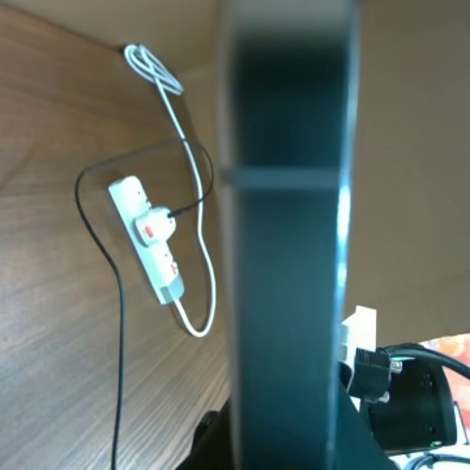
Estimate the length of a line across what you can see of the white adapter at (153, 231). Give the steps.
Physical size ~ 20.3 cm
Endpoints: (128, 176), (181, 293)
Size in the image = sqrt((181 - 128)**2 + (293 - 176)**2) = 128 px
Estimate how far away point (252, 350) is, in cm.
5.6
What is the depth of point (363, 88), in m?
0.935
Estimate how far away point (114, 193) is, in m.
0.616
